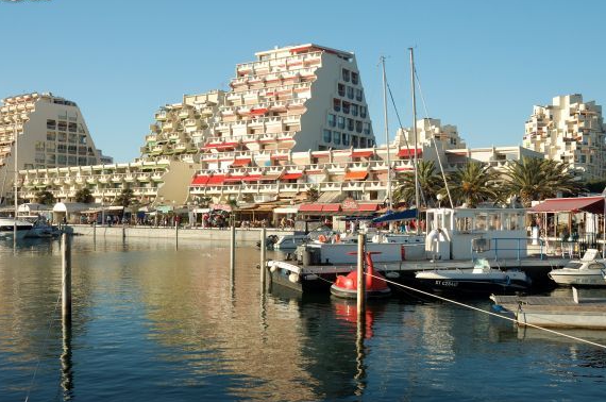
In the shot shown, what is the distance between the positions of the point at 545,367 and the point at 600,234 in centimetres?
3663

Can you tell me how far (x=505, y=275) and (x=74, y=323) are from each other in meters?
20.2

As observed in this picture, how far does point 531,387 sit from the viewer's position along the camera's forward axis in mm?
16505

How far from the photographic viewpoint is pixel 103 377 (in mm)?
16882

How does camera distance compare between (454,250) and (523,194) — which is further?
(523,194)

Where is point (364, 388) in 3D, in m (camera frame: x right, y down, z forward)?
(1.53, 4.70, 16.21)

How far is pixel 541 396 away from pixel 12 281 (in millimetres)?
32818

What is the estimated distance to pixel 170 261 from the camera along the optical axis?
183 feet

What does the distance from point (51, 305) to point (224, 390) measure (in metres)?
16.4

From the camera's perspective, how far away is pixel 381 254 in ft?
116

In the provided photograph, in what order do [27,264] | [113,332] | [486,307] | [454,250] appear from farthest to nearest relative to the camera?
[27,264] → [454,250] → [486,307] → [113,332]

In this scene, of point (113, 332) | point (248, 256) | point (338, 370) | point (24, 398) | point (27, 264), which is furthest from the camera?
point (248, 256)

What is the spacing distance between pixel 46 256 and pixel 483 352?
160 ft

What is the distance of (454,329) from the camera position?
24.2 m

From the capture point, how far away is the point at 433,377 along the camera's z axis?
682 inches

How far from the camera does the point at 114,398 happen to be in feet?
49.2

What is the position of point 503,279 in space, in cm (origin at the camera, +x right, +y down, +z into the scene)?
(979, 383, 3210)

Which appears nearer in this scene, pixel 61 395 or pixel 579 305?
pixel 61 395

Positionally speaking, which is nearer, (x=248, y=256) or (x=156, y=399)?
(x=156, y=399)

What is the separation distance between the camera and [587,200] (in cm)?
4360

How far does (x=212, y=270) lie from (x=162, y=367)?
95.5ft

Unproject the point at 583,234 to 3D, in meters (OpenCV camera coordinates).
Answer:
(21.34, 2.57, 50.37)

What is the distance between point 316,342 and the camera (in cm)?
2164
